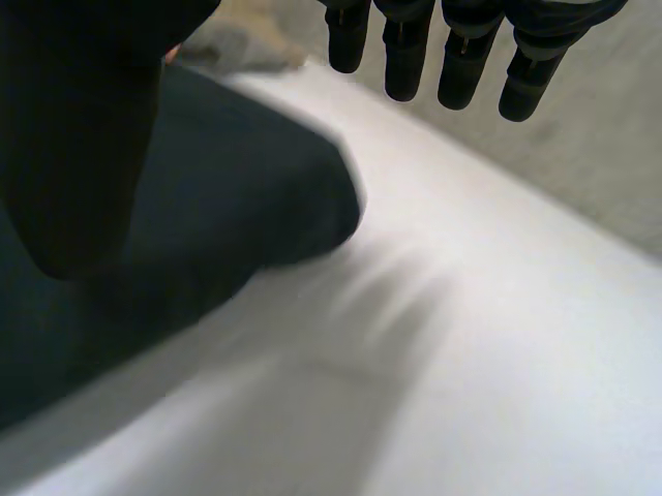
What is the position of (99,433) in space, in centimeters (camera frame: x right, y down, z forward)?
(-7.7, 6.4, 13.7)

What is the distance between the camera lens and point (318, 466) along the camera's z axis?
155 millimetres

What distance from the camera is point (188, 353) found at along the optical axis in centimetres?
17.3

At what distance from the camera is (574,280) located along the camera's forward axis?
1.236 ft

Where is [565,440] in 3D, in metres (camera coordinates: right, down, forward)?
(0.125, 0.103, 0.212)

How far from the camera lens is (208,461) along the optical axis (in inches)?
5.62

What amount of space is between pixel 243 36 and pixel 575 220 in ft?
1.58

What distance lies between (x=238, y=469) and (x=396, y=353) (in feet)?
0.34

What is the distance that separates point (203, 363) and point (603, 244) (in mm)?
519

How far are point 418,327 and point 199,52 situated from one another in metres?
0.38

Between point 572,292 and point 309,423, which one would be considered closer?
point 309,423

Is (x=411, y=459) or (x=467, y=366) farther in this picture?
(x=467, y=366)

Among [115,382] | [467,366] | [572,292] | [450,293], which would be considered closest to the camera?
[115,382]

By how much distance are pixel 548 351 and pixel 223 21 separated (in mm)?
468

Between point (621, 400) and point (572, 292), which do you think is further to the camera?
point (572, 292)

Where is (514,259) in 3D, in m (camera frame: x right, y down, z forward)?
(0.166, 0.013, 0.361)

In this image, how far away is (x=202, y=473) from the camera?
13.9cm

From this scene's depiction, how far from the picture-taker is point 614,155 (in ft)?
1.71

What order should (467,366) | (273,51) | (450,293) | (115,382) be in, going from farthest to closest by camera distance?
(273,51) → (450,293) → (467,366) → (115,382)

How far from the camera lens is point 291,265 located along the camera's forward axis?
23.7cm

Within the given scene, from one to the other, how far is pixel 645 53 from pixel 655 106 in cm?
6.3

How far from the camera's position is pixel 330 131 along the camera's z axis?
441mm

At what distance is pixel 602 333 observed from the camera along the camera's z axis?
316 mm
